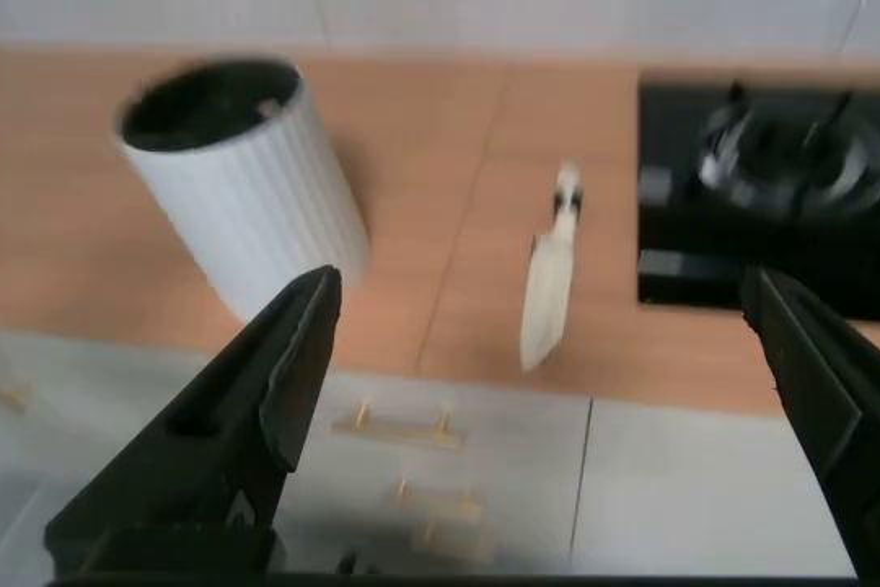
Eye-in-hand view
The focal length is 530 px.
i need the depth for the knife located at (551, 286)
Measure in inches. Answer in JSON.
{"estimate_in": 18.6}
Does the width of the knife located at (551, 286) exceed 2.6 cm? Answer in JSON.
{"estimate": true}
